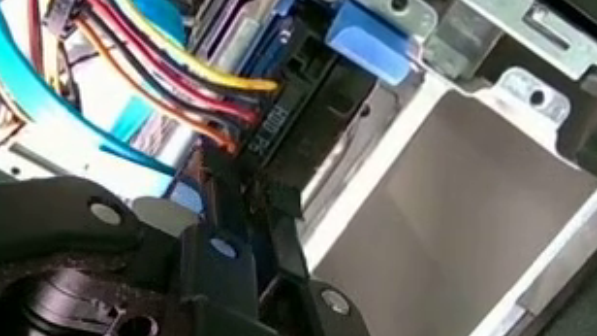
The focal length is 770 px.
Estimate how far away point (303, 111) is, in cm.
16.2
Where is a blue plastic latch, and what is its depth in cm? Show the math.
Position in the image: (378, 47)
Edge pixels: (334, 19), (411, 68)
Apparent span = √((411 - 334)² + (68 - 19)²) = 91 px
Real span ≈ 1.8 cm
Depth = focal length · real span / apparent span = 770 · 1.8 / 91 = 15.2 cm
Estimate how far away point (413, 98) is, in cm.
16.2
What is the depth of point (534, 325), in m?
0.167
